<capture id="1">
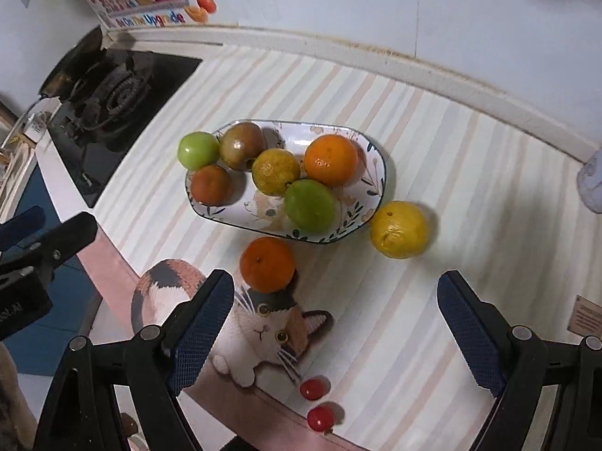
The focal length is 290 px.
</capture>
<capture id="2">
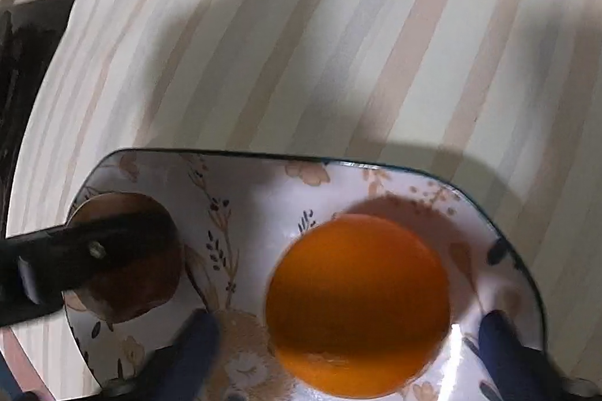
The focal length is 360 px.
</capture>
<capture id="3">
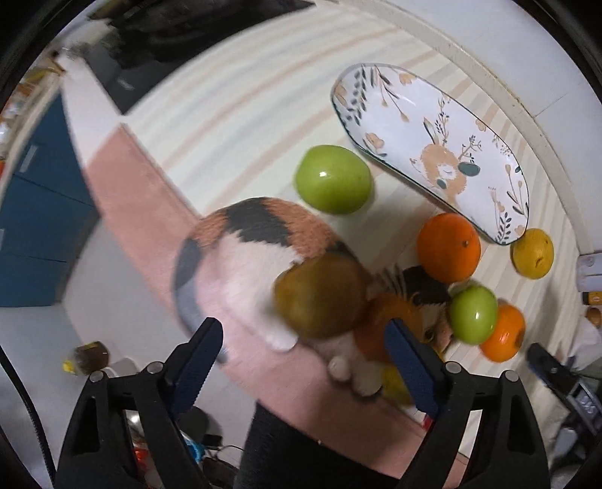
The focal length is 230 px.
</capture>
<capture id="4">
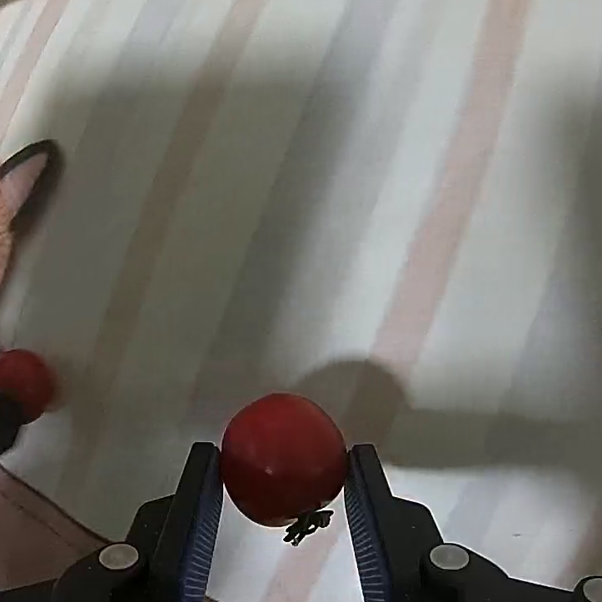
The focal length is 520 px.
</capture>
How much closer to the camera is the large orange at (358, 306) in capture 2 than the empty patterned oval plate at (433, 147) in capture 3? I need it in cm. 11 cm
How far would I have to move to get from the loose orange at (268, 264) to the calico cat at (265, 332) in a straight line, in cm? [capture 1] about 9 cm
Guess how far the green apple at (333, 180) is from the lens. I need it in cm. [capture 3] about 16 cm
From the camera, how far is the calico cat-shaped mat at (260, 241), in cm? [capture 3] about 19 cm
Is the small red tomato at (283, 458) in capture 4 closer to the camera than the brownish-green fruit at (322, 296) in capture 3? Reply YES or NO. YES
